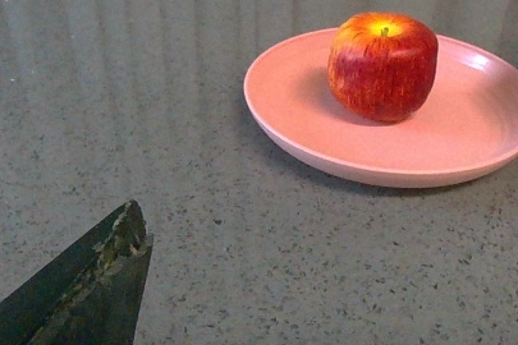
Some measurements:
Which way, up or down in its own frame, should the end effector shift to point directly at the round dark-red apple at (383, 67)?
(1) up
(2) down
2
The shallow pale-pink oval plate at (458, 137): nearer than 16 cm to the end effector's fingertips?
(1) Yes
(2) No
2
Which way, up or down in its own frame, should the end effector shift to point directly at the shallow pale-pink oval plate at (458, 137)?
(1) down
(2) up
1
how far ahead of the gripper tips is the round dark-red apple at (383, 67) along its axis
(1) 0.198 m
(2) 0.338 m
1
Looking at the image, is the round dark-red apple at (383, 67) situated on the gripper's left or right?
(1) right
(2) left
1
